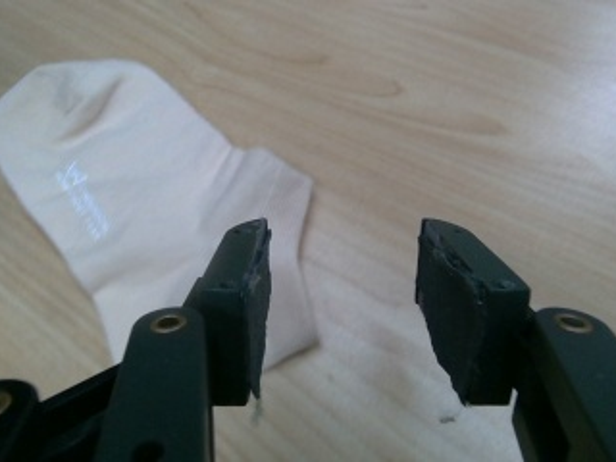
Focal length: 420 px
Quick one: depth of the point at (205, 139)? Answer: 19.2 cm
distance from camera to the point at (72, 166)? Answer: 19.0 cm
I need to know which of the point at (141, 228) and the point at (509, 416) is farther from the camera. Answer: the point at (141, 228)
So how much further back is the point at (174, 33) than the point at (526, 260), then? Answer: 8.0 cm
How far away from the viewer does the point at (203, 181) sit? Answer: 18.0 cm
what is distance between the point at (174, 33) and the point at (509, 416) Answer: 24.0 cm
